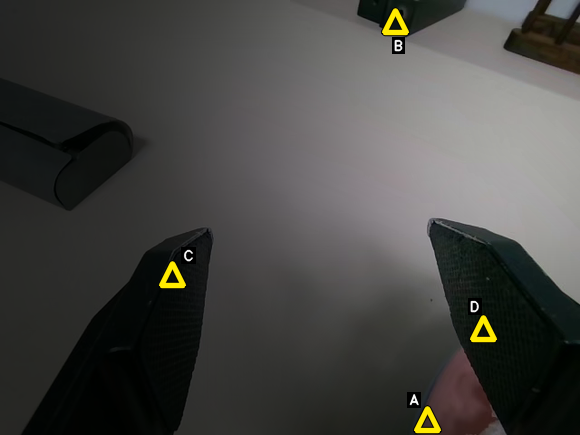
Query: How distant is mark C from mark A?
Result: 0.109 meters
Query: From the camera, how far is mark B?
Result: 0.446 meters
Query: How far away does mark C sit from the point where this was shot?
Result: 0.071 meters
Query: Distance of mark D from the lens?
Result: 0.075 meters
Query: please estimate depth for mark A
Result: 0.125 meters
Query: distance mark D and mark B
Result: 0.467 meters
